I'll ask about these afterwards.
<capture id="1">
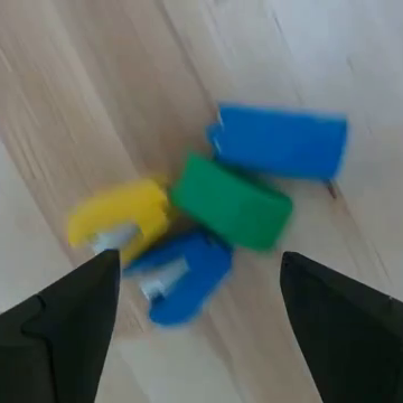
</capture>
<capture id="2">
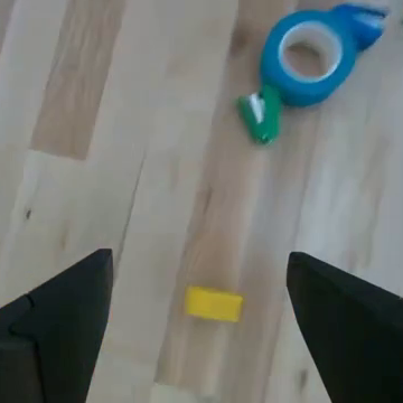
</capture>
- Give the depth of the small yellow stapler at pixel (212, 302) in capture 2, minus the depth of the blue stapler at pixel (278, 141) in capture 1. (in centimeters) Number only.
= 14.4
